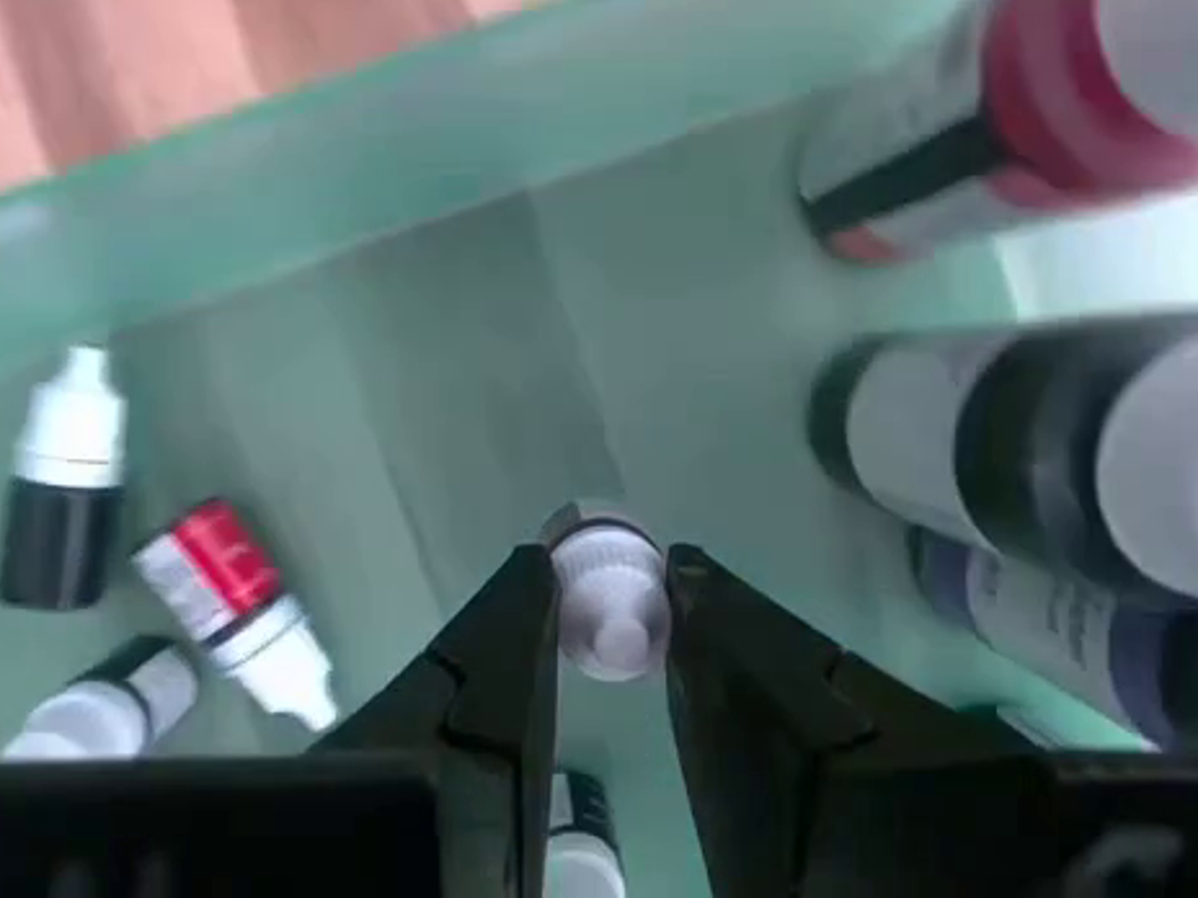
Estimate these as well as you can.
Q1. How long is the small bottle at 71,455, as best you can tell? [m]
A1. 0.049 m, roughly.

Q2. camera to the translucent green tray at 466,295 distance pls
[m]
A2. I'd estimate 0.167 m.

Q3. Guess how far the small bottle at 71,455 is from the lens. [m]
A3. Around 0.150 m.

